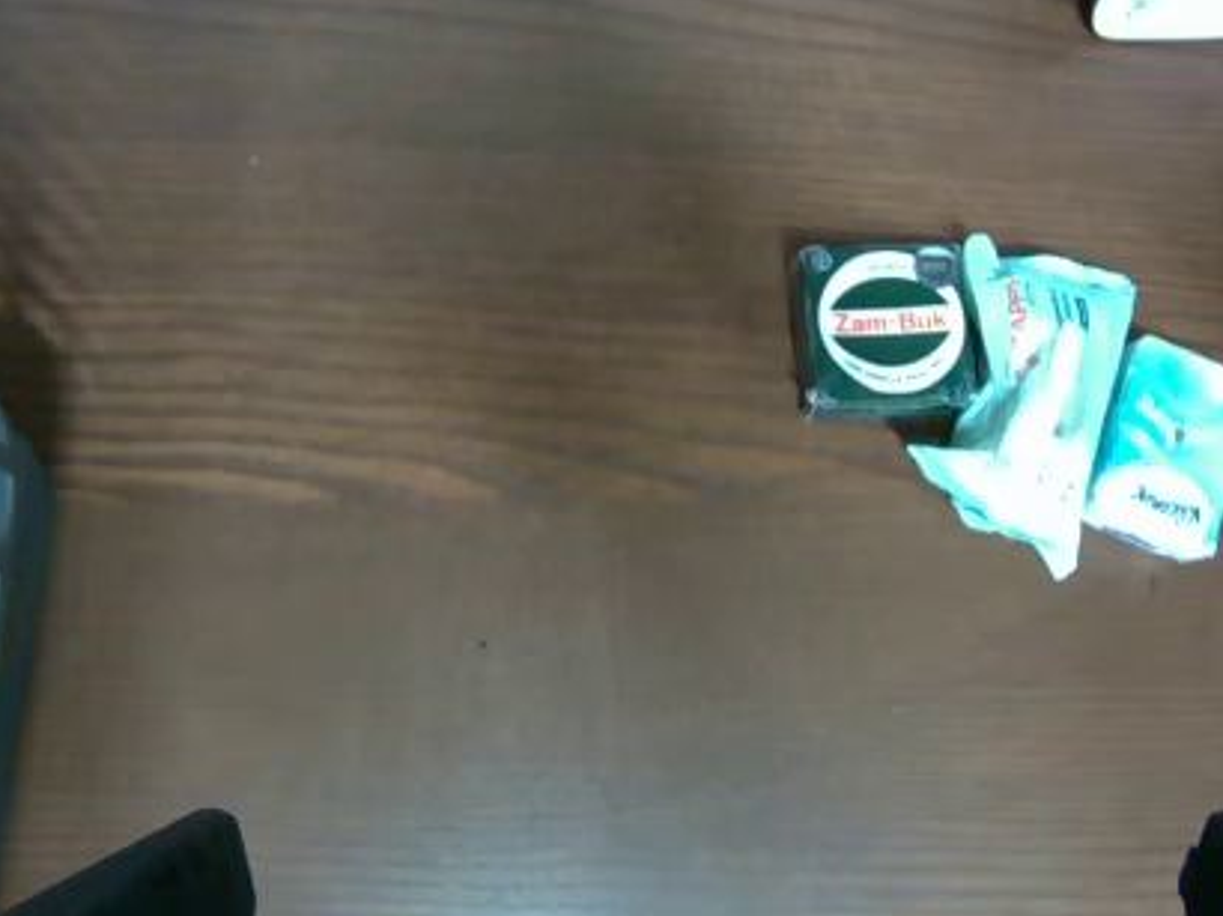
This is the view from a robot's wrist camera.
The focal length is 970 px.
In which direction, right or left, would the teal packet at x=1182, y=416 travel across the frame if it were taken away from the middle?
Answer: Right.
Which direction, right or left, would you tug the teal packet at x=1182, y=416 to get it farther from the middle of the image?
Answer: Right.
